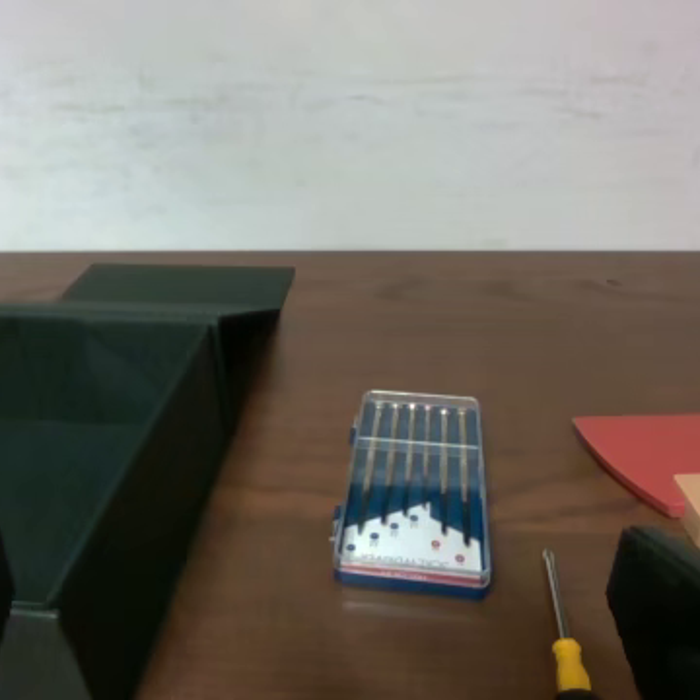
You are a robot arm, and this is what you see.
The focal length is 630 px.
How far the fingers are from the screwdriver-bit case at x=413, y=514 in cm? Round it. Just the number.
23

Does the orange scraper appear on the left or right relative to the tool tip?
right

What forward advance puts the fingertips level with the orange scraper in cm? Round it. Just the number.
20

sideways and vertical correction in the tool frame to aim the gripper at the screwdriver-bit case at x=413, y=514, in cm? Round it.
right by 5, down by 13

